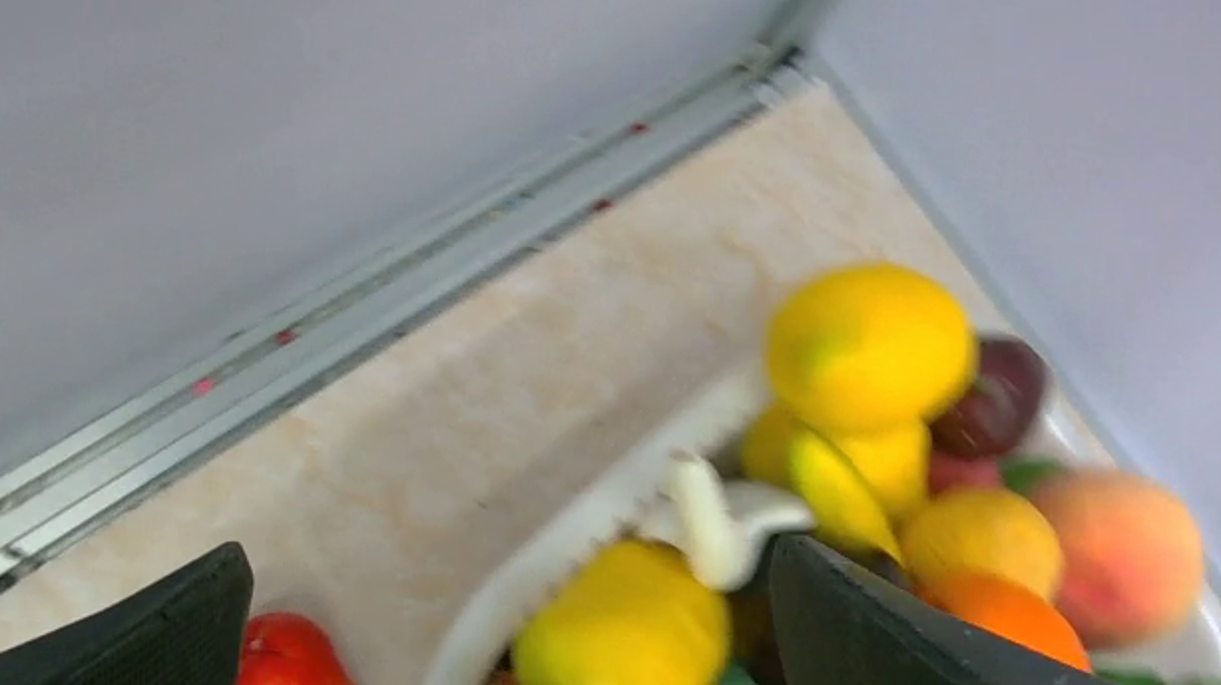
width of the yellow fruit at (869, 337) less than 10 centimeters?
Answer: yep
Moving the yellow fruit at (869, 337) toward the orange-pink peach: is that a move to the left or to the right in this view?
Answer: right
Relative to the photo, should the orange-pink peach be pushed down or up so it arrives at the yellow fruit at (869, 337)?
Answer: up
